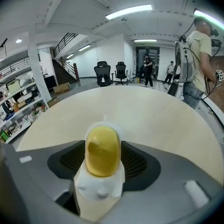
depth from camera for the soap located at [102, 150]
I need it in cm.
9 centimetres
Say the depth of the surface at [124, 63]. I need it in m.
3.07 metres
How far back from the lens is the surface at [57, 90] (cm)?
201 centimetres
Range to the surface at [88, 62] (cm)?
405 centimetres
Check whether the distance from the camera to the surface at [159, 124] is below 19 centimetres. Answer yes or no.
no
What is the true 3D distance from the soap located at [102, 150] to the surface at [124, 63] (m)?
4.05 metres
